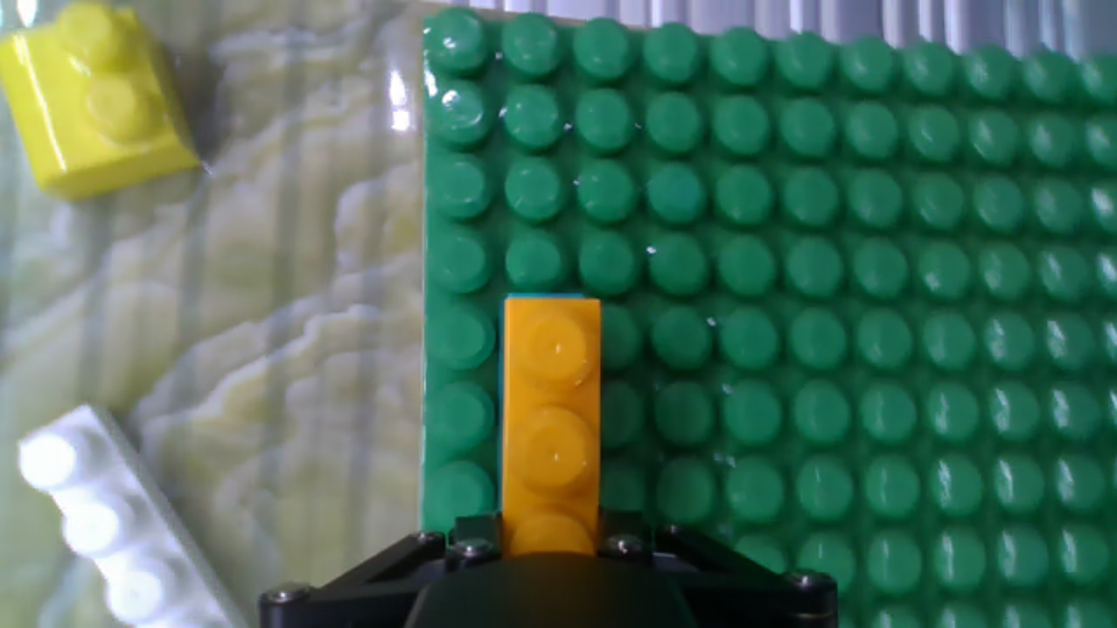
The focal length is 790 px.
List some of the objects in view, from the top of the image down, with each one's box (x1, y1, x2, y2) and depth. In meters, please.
- yellow toy brick: [0, 2, 199, 199]; 0.316 m
- green toy baseplate: [422, 9, 1117, 628]; 0.325 m
- white toy brick: [19, 406, 248, 628]; 0.319 m

